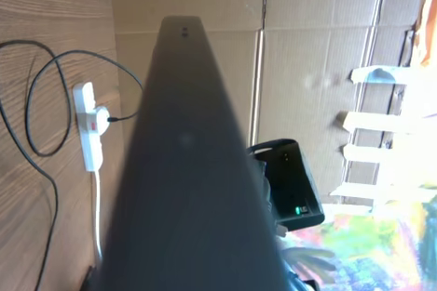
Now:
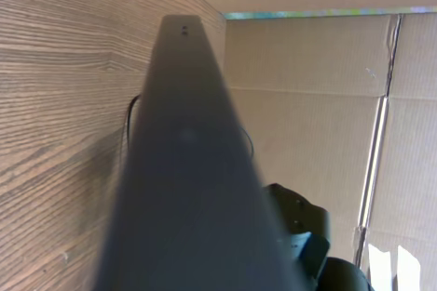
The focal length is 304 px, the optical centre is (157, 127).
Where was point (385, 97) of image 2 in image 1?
[261, 30]
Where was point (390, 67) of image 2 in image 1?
[264, 1]
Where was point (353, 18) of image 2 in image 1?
out of view
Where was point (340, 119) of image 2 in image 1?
[227, 54]
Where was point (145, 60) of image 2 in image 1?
[5, 7]
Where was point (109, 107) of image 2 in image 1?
out of view
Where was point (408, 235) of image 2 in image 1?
hidden
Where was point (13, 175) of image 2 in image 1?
out of view
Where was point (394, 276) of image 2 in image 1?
hidden
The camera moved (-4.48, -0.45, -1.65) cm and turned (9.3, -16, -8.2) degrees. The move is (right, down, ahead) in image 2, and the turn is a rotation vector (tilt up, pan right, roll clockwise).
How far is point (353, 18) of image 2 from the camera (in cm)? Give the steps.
In image 1: out of view, so can't triangulate
Depth by eye ≈ 81.6 cm
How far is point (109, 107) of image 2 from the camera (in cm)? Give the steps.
In image 1: out of view, so can't triangulate
Depth by eye ≈ 40.4 cm
